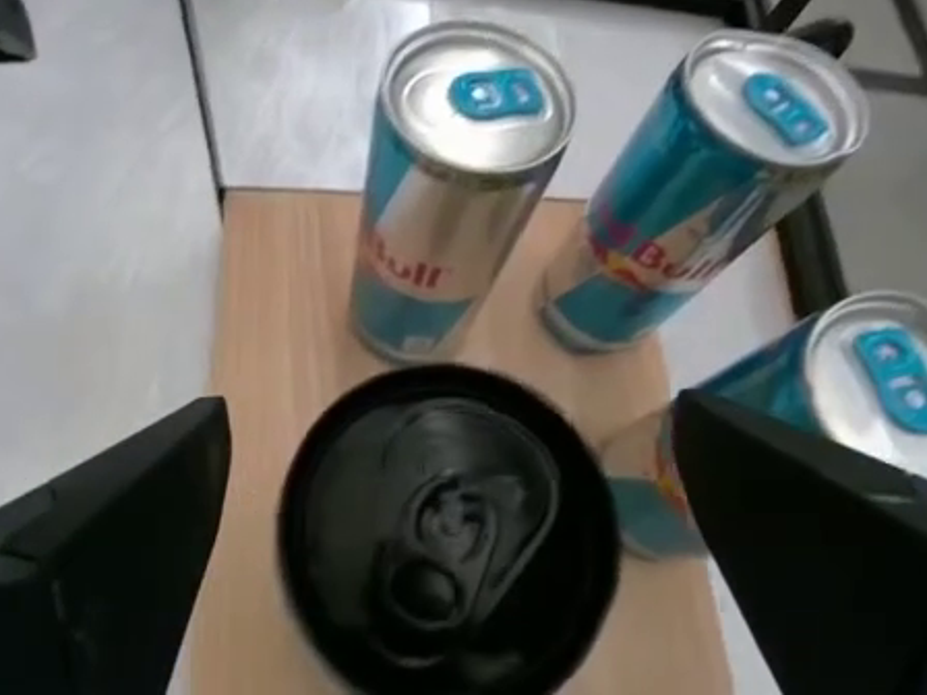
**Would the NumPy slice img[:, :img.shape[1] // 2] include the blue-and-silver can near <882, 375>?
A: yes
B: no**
B

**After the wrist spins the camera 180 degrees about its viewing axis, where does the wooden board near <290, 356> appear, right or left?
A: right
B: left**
A

